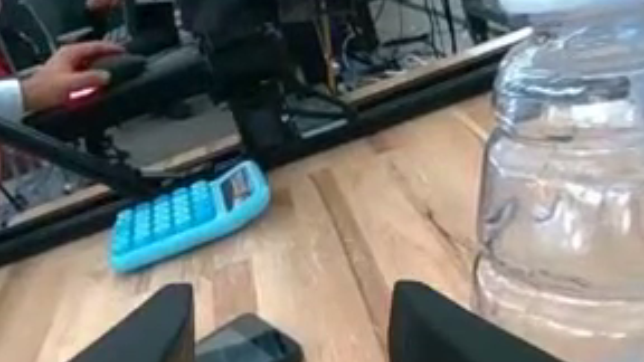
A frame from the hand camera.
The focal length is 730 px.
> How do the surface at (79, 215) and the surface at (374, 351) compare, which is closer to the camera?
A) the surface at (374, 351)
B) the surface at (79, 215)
A
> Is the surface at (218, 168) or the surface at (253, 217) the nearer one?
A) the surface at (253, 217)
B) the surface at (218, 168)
A
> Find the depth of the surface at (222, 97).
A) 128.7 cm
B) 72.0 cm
B
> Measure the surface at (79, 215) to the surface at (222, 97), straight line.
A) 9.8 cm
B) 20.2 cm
B
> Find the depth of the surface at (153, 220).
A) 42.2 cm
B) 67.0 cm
B
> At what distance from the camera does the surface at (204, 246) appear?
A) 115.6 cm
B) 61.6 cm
B
